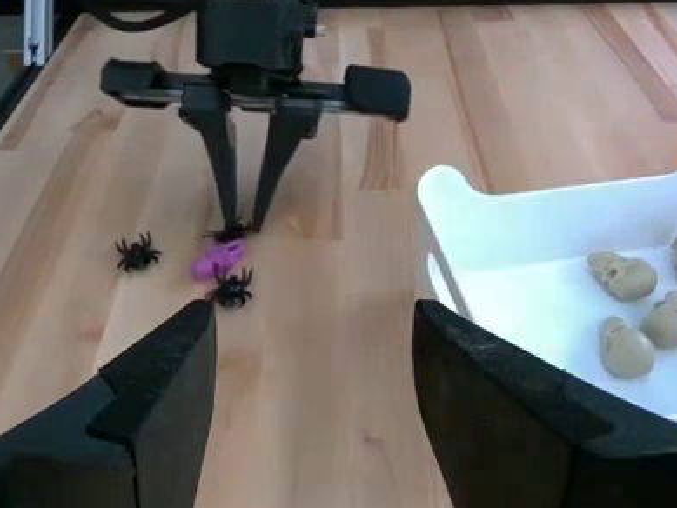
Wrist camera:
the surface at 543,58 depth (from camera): 51.1 centimetres
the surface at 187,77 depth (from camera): 33.0 centimetres
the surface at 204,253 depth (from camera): 33.9 centimetres
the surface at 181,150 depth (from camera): 41.1 centimetres
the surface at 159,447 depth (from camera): 6.5 centimetres
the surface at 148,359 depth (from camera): 7.7 centimetres
